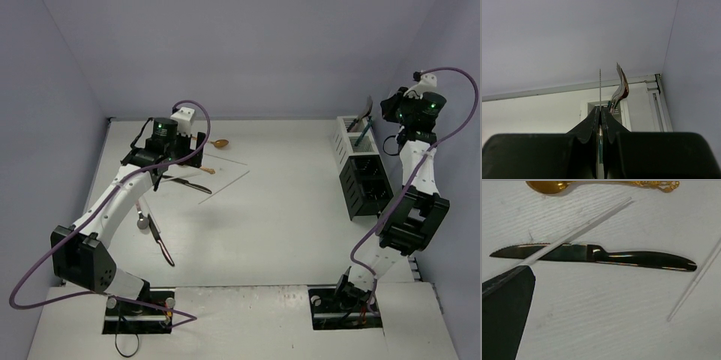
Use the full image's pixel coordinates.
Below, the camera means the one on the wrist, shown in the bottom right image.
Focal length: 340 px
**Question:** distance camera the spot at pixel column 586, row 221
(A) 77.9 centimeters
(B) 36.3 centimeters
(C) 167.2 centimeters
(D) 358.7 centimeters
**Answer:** B

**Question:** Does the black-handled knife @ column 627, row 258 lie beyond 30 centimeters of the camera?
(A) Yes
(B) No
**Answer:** A

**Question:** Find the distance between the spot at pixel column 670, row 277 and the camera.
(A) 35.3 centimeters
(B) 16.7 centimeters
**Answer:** A

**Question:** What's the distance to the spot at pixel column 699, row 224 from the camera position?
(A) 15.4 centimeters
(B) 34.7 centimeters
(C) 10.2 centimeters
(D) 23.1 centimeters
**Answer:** B

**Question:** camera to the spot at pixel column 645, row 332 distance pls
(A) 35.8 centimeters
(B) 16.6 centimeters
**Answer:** A

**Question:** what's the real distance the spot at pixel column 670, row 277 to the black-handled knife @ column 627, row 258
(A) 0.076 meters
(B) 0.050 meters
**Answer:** B

